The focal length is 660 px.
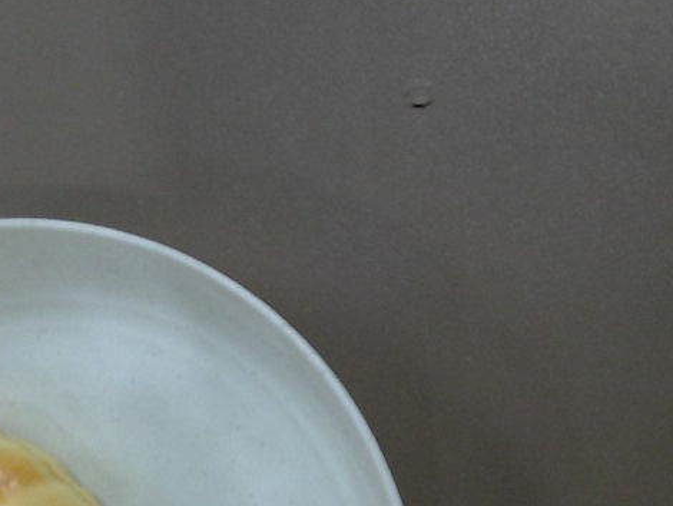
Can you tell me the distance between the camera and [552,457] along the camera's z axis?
0.15 metres

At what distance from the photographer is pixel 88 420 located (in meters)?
0.17

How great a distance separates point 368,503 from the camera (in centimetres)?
14.6

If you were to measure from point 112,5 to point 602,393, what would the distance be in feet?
0.52

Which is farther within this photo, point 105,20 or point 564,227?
point 105,20

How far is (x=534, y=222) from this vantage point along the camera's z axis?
0.16 metres

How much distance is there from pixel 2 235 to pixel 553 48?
135 millimetres

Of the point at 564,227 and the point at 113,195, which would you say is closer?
the point at 564,227

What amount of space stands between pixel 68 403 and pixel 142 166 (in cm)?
6.3

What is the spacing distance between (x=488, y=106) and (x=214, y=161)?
70mm

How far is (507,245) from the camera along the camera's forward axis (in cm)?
15.7

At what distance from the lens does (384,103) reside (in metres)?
0.16

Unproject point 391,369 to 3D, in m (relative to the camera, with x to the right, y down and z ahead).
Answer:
(0.014, 0.029, 0.162)

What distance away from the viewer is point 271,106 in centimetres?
16.9

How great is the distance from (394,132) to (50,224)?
0.08 metres

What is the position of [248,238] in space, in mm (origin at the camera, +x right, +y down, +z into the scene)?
(-22, -4, 169)

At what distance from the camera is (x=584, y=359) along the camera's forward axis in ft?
0.50

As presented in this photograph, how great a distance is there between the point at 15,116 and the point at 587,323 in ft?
0.52

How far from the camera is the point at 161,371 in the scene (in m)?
0.16

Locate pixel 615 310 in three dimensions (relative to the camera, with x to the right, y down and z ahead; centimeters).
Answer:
(6.5, 1.3, 15.2)
